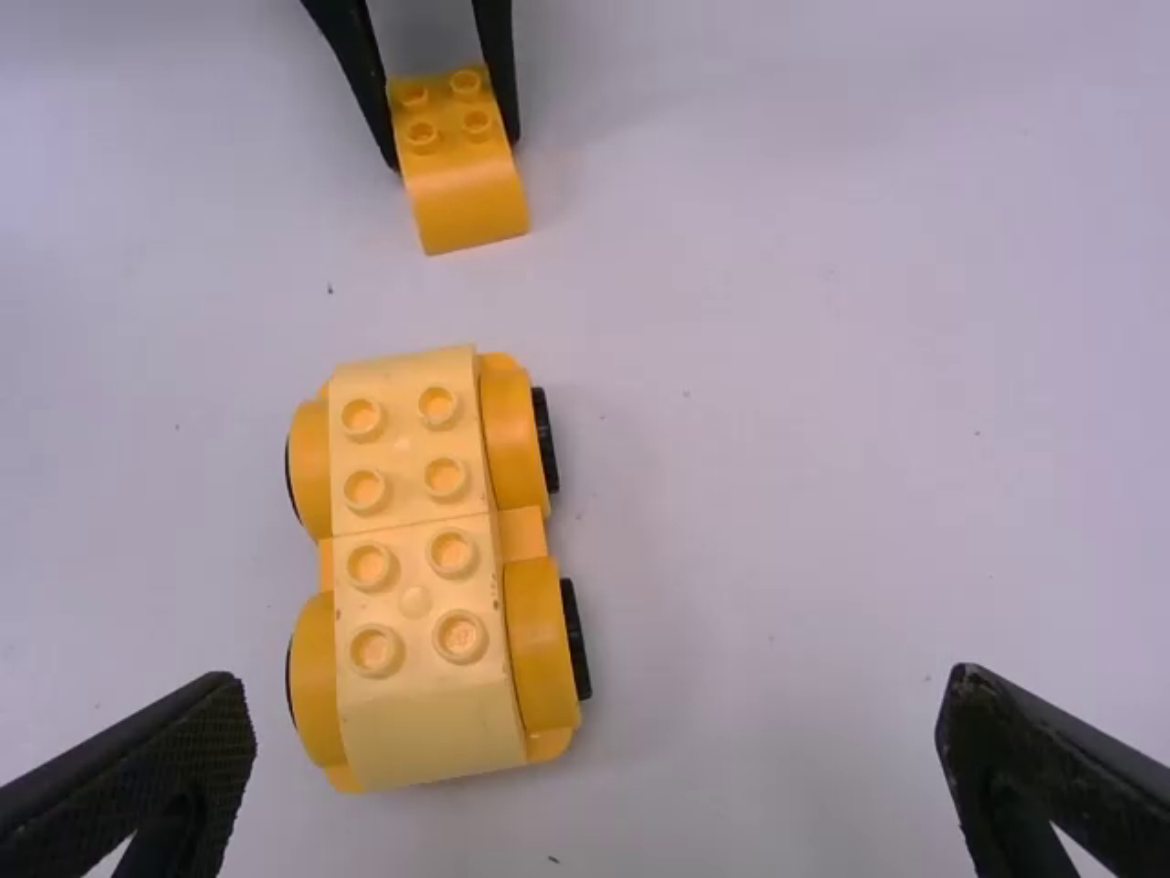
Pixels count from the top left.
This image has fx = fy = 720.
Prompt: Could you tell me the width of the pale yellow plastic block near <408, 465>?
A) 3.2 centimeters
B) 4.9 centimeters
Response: A)

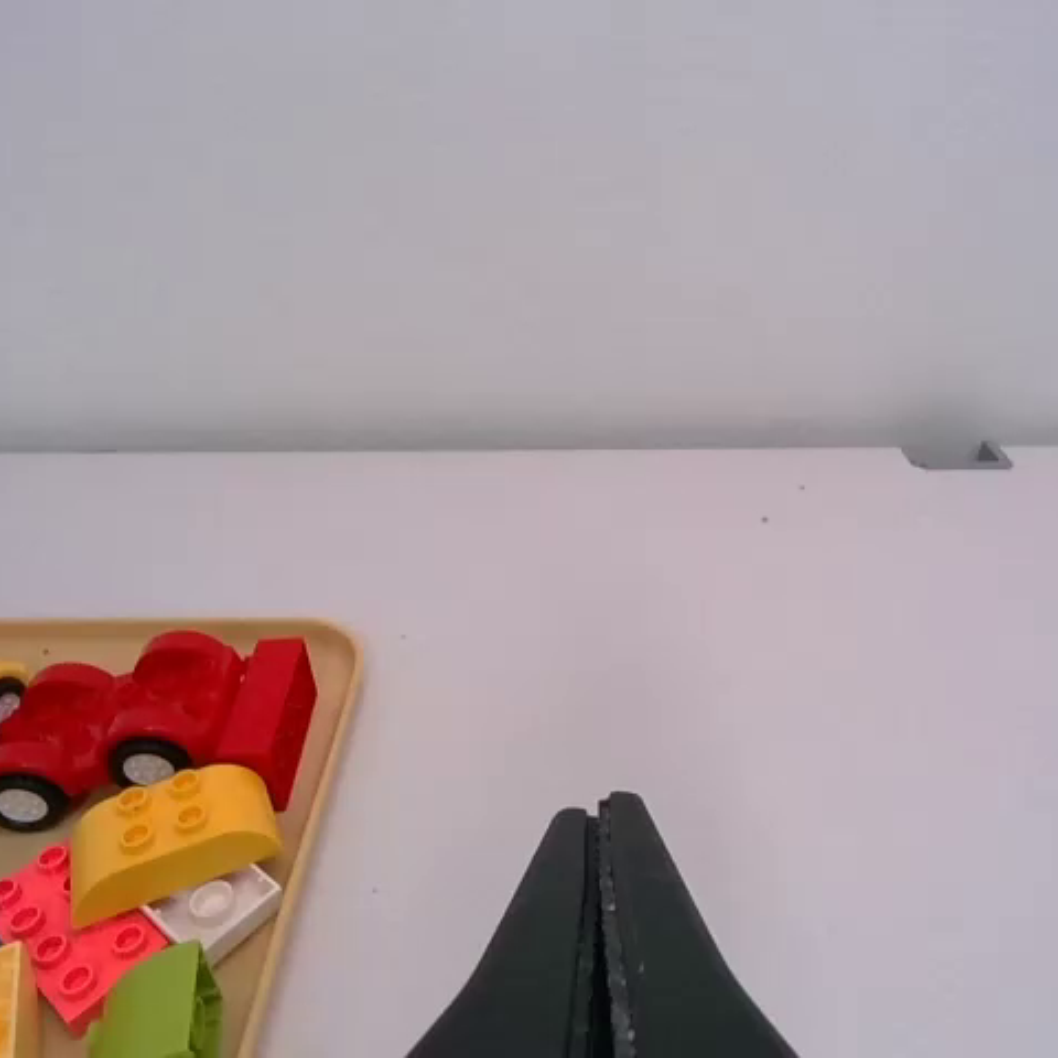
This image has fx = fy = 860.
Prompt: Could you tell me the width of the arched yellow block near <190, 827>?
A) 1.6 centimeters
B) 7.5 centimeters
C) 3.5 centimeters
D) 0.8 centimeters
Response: C)

